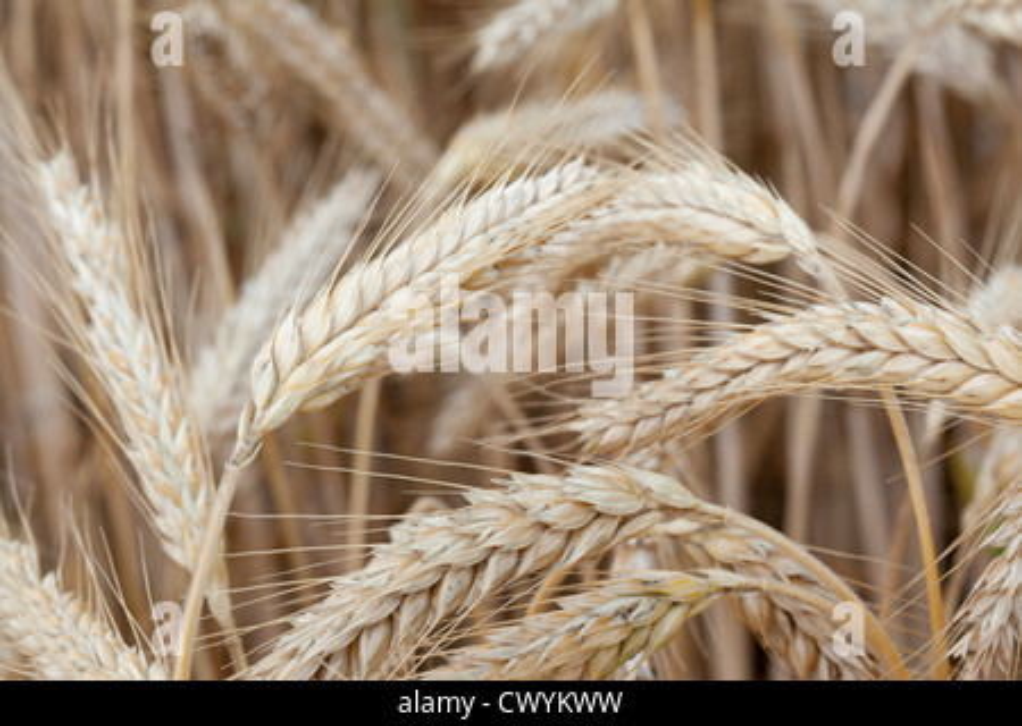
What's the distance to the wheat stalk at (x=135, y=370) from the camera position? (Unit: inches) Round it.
Roughly 12 inches from the viewpoint.
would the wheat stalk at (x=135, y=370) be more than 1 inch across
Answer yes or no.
no
